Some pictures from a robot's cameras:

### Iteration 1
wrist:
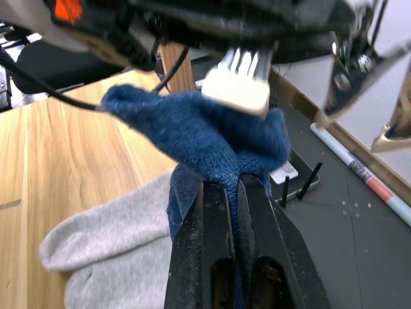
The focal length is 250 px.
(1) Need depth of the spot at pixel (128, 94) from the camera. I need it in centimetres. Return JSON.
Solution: {"result_cm": 9.8}

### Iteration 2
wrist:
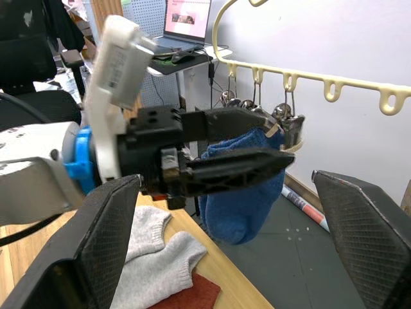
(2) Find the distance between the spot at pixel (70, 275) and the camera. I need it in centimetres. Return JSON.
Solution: {"result_cm": 5.8}

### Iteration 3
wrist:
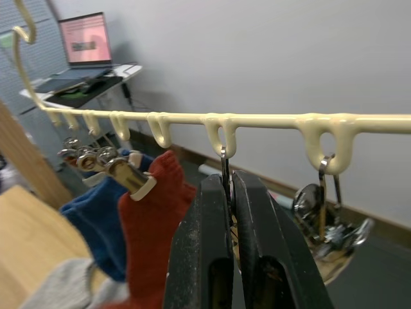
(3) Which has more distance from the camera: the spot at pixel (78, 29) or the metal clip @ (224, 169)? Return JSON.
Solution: {"result": "spot at pixel (78, 29)"}

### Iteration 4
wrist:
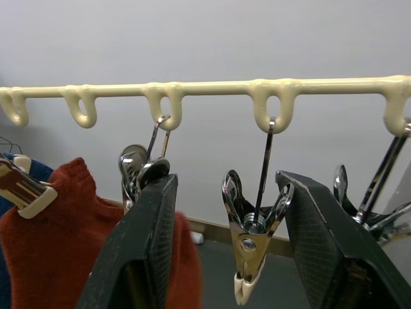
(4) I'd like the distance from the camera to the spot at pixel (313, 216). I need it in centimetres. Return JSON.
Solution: {"result_cm": 7.3}

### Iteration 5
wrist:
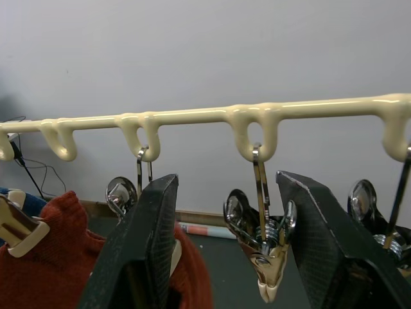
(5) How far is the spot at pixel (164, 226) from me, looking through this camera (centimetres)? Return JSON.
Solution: {"result_cm": 7.3}
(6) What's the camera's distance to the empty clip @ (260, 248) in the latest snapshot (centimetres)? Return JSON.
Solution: {"result_cm": 9.0}
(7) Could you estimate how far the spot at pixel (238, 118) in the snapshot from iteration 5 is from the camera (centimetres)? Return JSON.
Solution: {"result_cm": 10.1}
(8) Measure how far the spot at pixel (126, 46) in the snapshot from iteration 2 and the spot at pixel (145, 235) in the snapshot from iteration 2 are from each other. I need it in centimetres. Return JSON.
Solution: {"result_cm": 30.1}
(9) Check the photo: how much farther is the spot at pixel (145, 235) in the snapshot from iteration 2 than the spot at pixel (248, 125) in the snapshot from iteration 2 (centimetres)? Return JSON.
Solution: {"result_cm": 17.4}
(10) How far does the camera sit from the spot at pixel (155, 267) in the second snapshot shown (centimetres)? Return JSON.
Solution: {"result_cm": 33.2}
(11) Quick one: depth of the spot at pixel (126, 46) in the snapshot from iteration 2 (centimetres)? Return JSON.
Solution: {"result_cm": 12.7}
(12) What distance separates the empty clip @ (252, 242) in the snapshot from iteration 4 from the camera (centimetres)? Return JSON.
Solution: {"result_cm": 10.0}
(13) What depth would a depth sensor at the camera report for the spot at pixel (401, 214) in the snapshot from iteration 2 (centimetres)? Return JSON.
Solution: {"result_cm": 6.7}
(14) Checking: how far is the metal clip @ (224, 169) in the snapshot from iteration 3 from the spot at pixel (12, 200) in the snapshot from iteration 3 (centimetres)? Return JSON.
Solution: {"result_cm": 57.8}
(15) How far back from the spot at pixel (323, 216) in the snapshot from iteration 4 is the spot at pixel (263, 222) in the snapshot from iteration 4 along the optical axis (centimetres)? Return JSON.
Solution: {"result_cm": 2.9}
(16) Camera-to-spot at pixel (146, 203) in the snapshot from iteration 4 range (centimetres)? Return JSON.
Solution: {"result_cm": 7.5}
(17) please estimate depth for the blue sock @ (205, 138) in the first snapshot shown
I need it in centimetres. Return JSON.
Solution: {"result_cm": 9.0}
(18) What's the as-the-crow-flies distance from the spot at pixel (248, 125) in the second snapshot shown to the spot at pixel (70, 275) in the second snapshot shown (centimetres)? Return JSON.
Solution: {"result_cm": 15.8}
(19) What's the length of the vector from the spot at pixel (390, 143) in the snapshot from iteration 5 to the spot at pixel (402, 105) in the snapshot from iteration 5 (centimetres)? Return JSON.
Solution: {"result_cm": 1.9}
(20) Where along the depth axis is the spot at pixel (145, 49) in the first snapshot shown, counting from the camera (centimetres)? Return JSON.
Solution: {"result_cm": 10.6}
